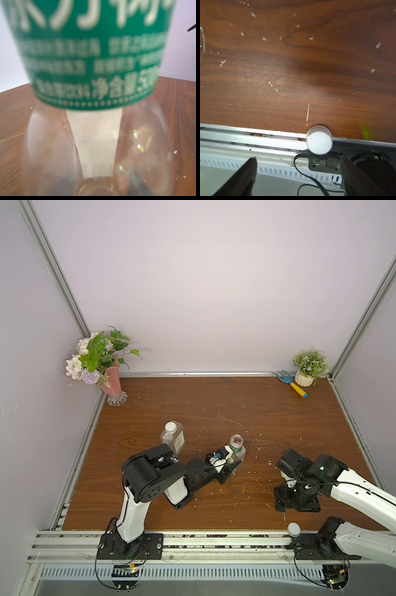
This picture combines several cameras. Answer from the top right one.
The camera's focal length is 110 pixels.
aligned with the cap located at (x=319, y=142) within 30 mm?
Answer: Nope.
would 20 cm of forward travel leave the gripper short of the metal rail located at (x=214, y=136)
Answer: Nope.
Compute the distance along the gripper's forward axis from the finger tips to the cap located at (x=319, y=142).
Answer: 0.06 m.
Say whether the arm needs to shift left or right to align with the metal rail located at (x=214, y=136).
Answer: Left.
